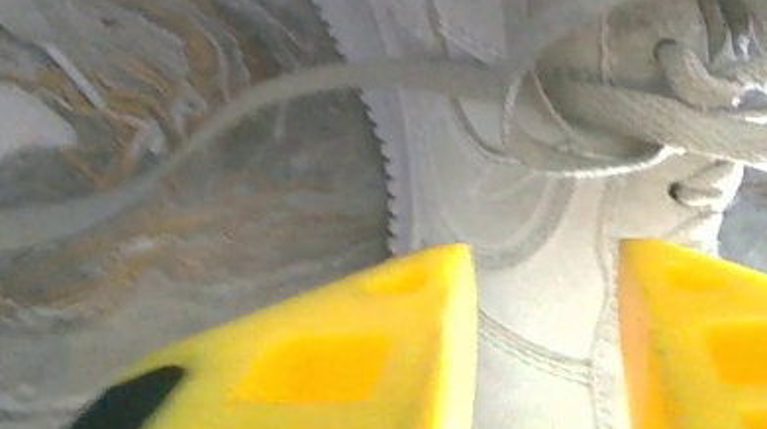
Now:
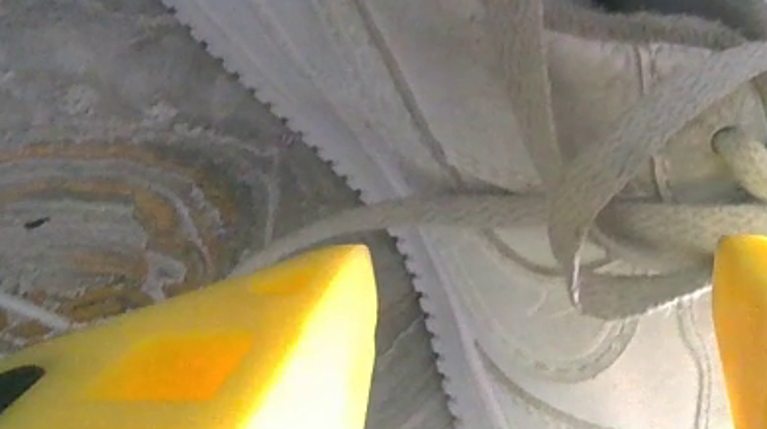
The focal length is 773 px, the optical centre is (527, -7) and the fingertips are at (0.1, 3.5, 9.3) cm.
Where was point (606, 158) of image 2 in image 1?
[558, 15]
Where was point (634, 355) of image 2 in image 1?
[552, 254]
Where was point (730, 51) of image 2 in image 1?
out of view
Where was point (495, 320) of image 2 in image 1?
[441, 200]
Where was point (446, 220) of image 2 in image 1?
[425, 84]
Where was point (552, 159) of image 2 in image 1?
[518, 15]
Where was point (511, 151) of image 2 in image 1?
[491, 22]
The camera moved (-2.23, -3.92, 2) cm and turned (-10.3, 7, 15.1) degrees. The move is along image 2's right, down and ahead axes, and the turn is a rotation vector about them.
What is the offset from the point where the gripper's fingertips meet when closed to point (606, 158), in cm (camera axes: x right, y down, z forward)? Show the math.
Match in image 1: (558, 15)
Lens distortion: small
Without the rotation = (558, 15) rotated by (10.3, -7, -15.1) degrees = (450, -120)
Shift in y = -120 − 158 = -278 px
Pixels from centre = -120 − (-7) = -113 px
Depth = (focal length × move down − pixels from centre × move ahead) / shift = (773 × (-3.92) − (-113) × 2) / (-278) = (-3030.16 − (-226)) / (-278) = -2804.16 / (-278) = 10.1 cm
Right of the camera = (x − centre x) × depth / focal length = (606 − 527) × 10.1 / 773 = 1.0 cm
Down from the camera = (y − centre y) × depth / focal length = (158 − (-7)) × 10.1 / 773 = 2.2 cm
Offset = (right, down, depth) − fingertips = (1.0, 2.2, 10.1) − (0.1, 3.5, 9.3) = (0.9, -1.3, 0.8) cm
If I closed now, would that point be between the fingertips? maybe
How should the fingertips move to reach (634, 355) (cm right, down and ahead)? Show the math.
Match in image 1: (552, 254)
Lens distortion: small
Without the rotation = (552, 254) rotated by (10.3, -7, -15.1) degrees = (506, 105)
Shift in y = 105 − 355 = -250 px
Pixels from centre = 105 − (-7) = 112 px
Depth = (focal length × move down − pixels from centre × move ahead) / shift = (773 × (-3.92) − 112 × 2) / (-250) = (-3030.16 − 224) / (-250) = -3254.16 / (-250) = 13.0 cm
Right of the camera = (x − centre x) × depth / focal length = (634 − 527) × 13.0 / 773 = 1.8 cm
Down from the camera = (y − centre y) × depth / focal length = (355 − (-7)) × 13.0 / 773 = 6.1 cm
Offset = (right, down, depth) − fingertips = (1.8, 6.1, 13.0) − (0.1, 3.5, 9.3) = (1.7, 2.6, 3.7) cm
If I closed now, would that point be between the fingertips? no
